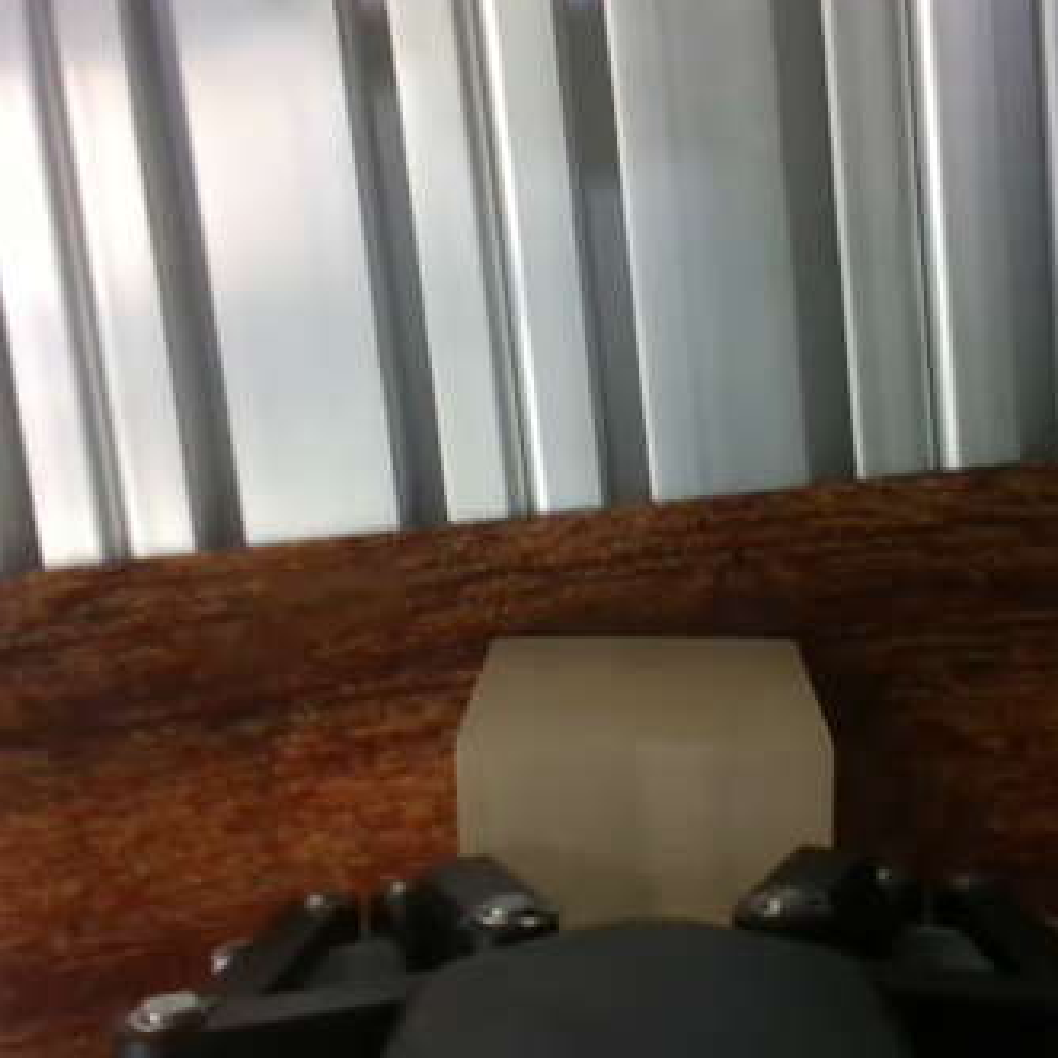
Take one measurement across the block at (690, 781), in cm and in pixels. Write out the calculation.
Real size ≈ 4.9 cm
Opposite edges: (458, 781), (832, 781)
Size in the image = 832 − 458 = 374 px
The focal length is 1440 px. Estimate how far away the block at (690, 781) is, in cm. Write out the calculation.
Distance = focal length × real size ÷ size in the image = 1440 × 4.9 ÷ 374 = 18.9 cm
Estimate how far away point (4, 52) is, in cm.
27.0
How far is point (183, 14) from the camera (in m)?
0.268
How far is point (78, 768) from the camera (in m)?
0.286
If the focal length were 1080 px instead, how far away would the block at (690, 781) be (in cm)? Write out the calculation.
Distance = focal length × real size ÷ size in the image = 1080 × 4.9 ÷ 374 = 14.1 cm
